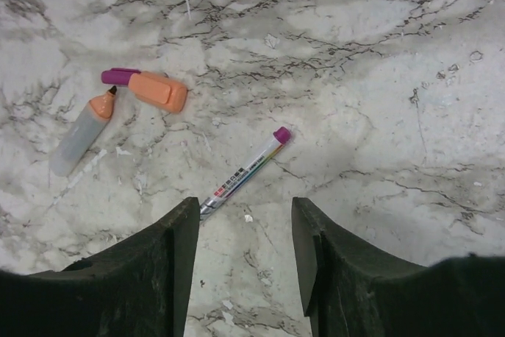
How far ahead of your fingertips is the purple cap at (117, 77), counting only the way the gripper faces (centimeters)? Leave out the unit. 14.0
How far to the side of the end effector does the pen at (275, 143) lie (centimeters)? right by 1.7
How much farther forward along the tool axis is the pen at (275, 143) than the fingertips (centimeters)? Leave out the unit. 6.1
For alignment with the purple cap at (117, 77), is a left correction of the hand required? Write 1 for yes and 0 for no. 1
